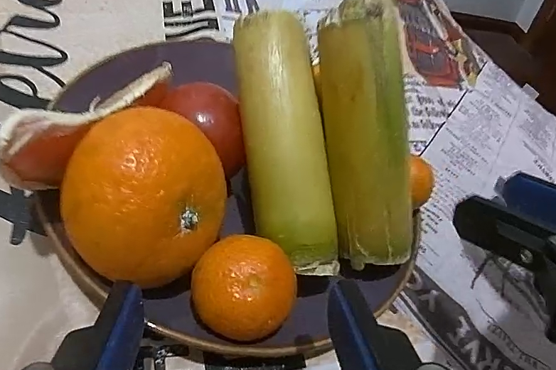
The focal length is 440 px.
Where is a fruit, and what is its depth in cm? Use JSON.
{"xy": [143, 190], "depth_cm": 13.3}
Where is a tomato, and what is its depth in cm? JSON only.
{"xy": [210, 106], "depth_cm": 18.7}
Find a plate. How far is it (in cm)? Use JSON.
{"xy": [207, 59], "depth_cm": 25.8}
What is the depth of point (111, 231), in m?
0.132
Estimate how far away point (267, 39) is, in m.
0.176
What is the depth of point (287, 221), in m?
0.167
